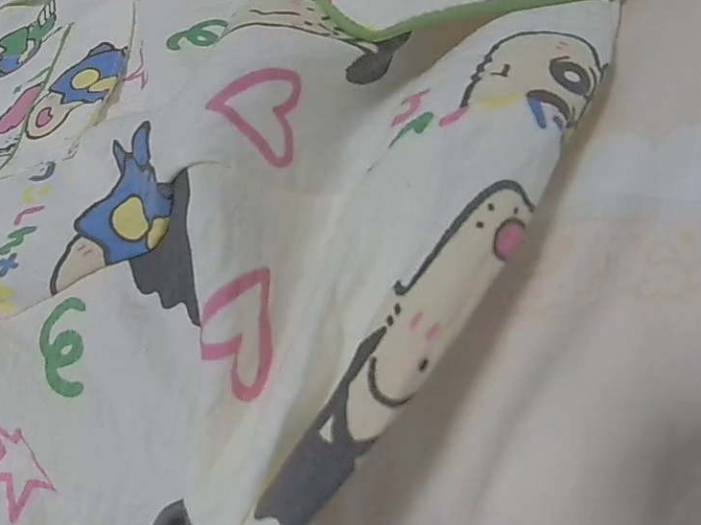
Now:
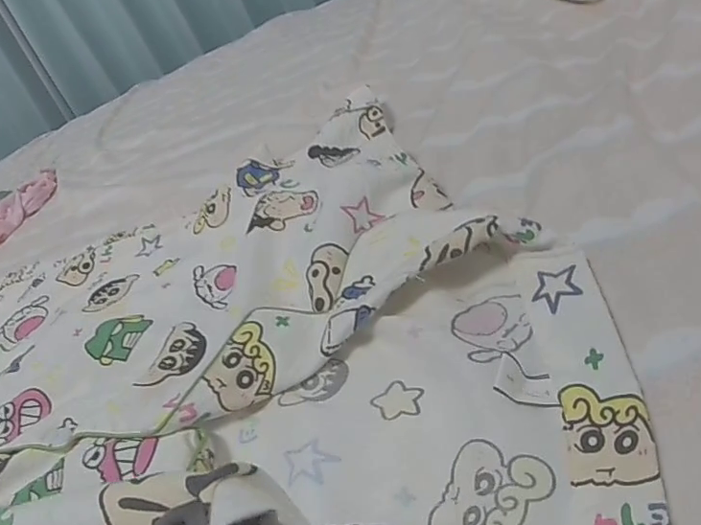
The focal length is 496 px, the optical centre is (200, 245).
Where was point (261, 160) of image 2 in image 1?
out of view
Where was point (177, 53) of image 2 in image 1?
out of view
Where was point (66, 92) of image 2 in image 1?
out of view
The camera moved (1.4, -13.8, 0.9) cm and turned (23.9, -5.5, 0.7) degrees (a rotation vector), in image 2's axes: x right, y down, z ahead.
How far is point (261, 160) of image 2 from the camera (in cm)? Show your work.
In image 1: out of view, so can't triangulate
Estimated depth ≈ 43.8 cm
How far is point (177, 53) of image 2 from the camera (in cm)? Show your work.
In image 1: out of view, so can't triangulate
Estimated depth ≈ 160.1 cm
